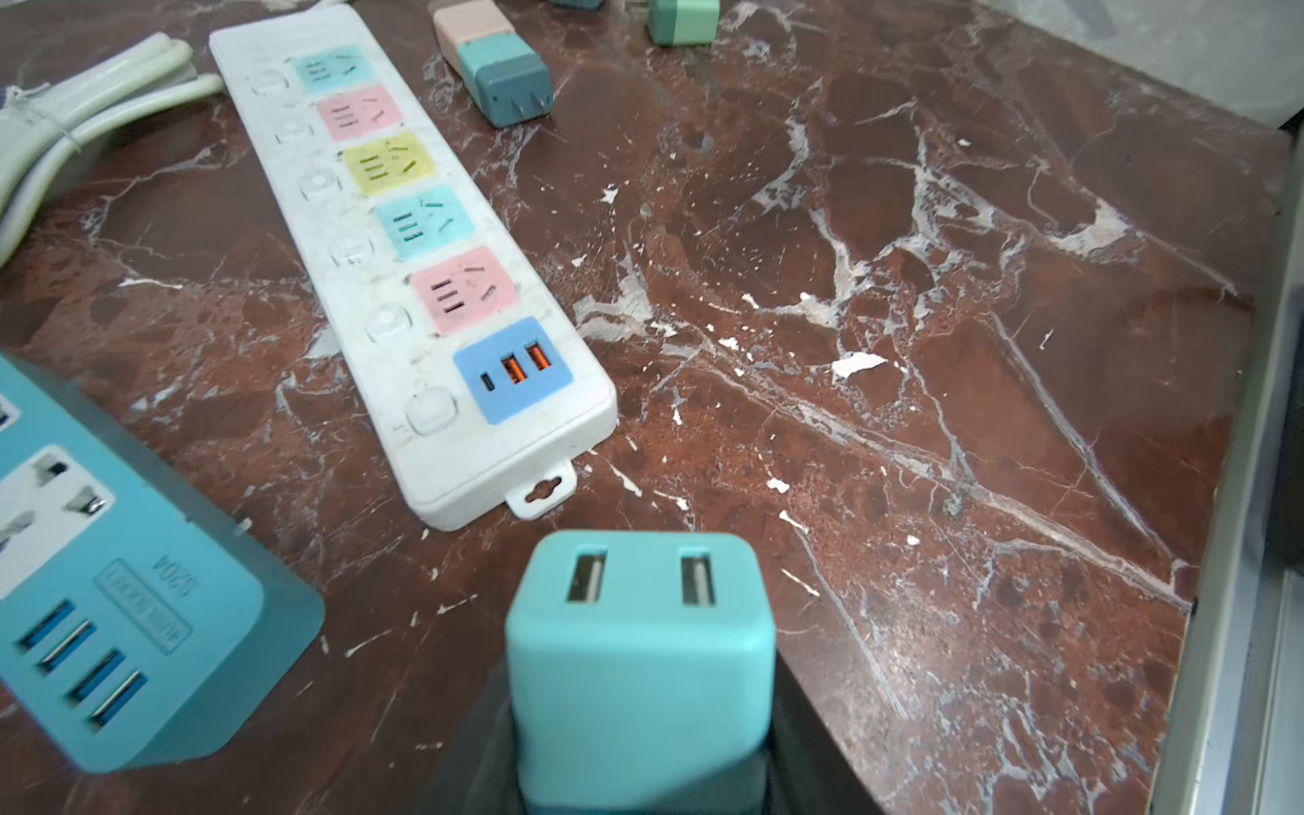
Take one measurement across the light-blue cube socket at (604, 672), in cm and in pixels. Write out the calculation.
Physical size ≈ 3.9 cm
Edge pixels: (509, 671), (774, 674)
Size in the image = sqrt((774 - 509)^2 + (674 - 671)^2) = 265 px
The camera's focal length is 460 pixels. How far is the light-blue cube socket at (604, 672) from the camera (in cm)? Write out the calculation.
Depth = focal length * physical size / size in the image = 460 * 3.9 / 265 = 6.8 cm
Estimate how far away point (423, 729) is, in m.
0.145
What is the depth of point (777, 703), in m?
0.074
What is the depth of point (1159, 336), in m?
0.241
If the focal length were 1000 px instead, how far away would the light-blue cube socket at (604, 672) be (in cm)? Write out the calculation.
Depth = focal length * physical size / size in the image = 1000 * 3.9 / 265 = 14.7 cm
